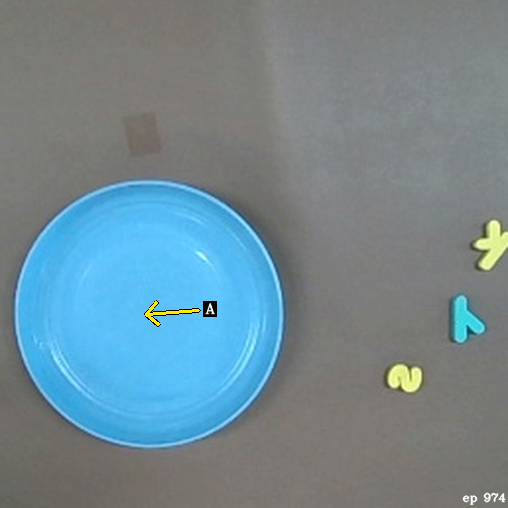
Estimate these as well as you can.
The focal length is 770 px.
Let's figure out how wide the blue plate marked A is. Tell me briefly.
The breadth of the blue plate marked A is about 19.9 centimetres.
